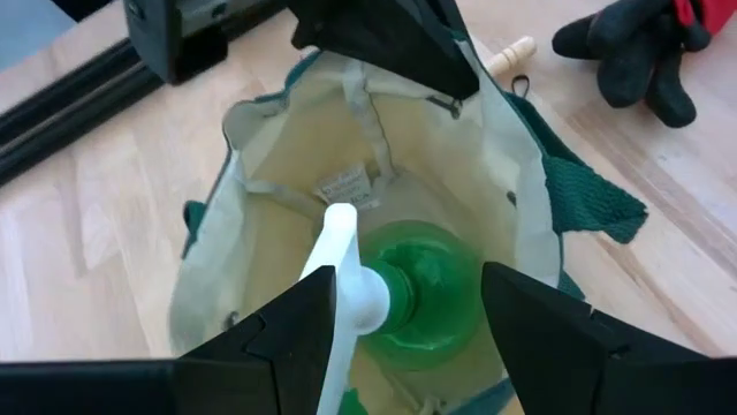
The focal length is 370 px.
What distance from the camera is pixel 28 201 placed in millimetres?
371

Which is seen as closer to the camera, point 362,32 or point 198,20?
point 198,20

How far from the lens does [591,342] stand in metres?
0.061

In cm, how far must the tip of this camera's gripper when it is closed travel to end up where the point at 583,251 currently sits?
19.4

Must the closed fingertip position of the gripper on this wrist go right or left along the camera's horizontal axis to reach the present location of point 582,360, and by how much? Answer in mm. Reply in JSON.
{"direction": "right", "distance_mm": 26}

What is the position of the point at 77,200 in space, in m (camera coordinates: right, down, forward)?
(-0.286, -0.011, 0.359)

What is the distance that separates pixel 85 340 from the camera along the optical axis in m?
0.304

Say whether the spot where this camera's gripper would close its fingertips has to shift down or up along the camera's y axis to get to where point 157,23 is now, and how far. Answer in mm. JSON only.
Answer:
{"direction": "up", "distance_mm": 73}

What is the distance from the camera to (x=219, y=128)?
0.355m

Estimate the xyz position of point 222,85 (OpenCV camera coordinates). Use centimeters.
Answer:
(-15.0, -12.6, 37.3)

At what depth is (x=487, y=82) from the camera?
0.150 m

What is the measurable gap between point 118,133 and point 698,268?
503 mm

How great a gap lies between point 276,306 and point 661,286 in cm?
25.8

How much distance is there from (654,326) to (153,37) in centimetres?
29.4

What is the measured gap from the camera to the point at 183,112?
0.371 metres

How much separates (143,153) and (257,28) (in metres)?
0.175

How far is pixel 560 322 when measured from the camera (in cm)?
6.9

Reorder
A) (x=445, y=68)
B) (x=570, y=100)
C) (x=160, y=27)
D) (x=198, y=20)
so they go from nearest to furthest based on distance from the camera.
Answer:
(x=160, y=27) < (x=198, y=20) < (x=445, y=68) < (x=570, y=100)

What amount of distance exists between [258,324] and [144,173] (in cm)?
35.0

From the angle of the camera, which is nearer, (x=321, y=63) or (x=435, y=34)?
(x=435, y=34)

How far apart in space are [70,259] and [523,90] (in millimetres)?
424

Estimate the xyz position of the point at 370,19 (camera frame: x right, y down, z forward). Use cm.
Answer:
(0.0, -7.8, 15.0)

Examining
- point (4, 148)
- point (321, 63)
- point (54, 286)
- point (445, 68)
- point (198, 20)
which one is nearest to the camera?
point (198, 20)

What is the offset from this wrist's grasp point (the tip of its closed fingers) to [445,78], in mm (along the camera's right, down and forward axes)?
(21, -74, 46)

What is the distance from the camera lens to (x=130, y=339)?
297mm

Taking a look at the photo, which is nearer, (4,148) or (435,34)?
(435,34)

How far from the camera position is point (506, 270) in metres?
0.097
